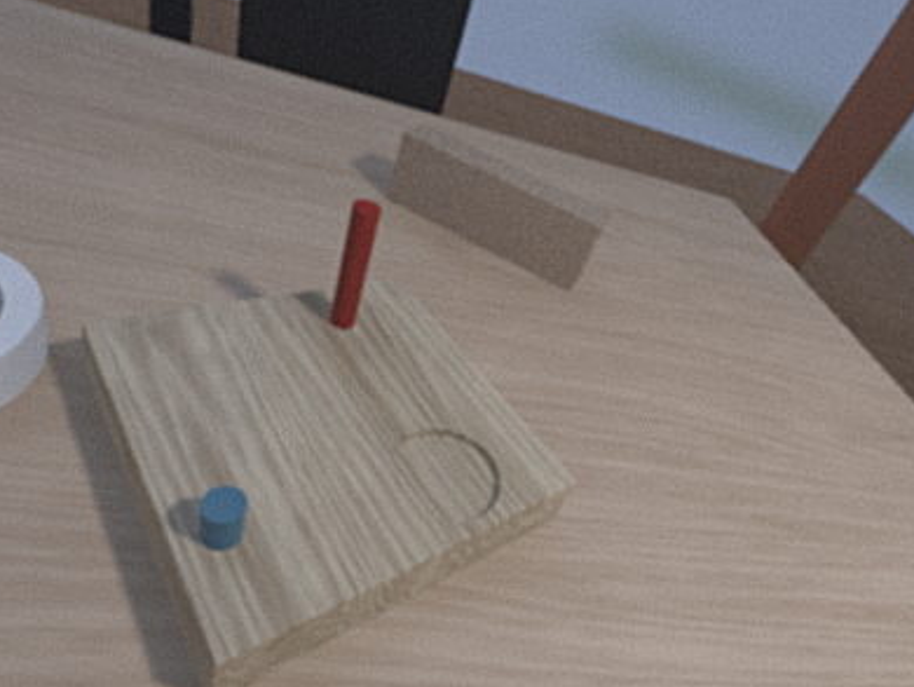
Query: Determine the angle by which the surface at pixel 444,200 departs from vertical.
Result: Approx. 0°.
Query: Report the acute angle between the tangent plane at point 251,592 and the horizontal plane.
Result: Approx. 0°.
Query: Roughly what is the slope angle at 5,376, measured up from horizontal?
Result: Approx. 90°.
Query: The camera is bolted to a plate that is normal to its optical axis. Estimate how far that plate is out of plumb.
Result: Approx. 37°.
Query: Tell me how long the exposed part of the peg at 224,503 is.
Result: Approx. 1.6 centimetres.
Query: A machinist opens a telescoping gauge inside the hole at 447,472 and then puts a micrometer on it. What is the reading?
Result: Approx. 4.6 centimetres.
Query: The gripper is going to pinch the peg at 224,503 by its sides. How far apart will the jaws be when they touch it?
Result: Approx. 1.4 centimetres.
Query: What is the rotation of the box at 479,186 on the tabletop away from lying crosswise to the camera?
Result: Approx. 26°.
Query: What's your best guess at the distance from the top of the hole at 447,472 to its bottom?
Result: Approx. 0.4 centimetres.
